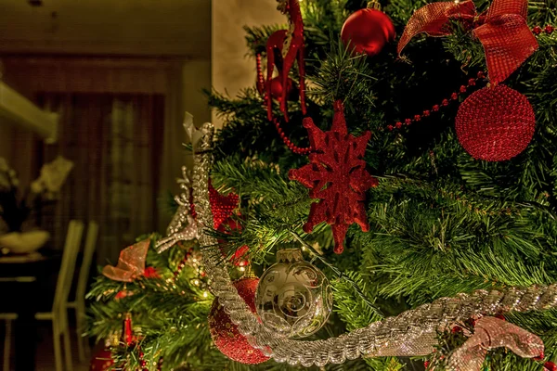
Input: checking depth order, the red bow at x=129, y=262 or the red snowflake ornament at x=335, y=178 nearer the camera?
Output: The red snowflake ornament.
Input: Guess how far the red ball ornament at x=230, y=330 is from the lens. I need it in inches.
Output: 30.2 in.
Input: The red beaded garland at x=443, y=103 is it farther from camera than pixel x=224, y=61? Reply YES or NO.
Output: NO.
